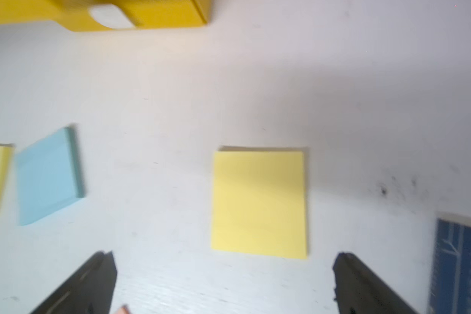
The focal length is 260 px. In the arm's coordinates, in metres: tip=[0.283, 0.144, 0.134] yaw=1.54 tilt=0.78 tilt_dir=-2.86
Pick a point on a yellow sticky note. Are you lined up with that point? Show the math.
Yellow sticky note: at (259, 200)
Going straight down, the gripper lands at: (262, 230)
Gap right in the image ≈ -0.002 m
Gap up in the image ≈ 0.021 m
Image right, in the arm's axes = (cos(yaw), sin(yaw)) = (cos(1.54), sin(1.54)) = (0.031, 1.000)
Image up, in the arm's axes = (-sin(yaw), cos(yaw)) = (-1.000, 0.031)
Move = gap right * image right + gap up * image up = -0.002 * (0.031, 1.000) + 0.021 * (-1.000, 0.031) = (-0.021, -0.001) m
Goal = tip + move = (0.283, 0.144) + (-0.021, -0.001) = (0.262, 0.143) m
Distance to move = sqrt((-0.021)^2 + (-0.001)^2) = 0.021 m
Lined up (within 0.02 m)? 0.021 >= 0.02, so no
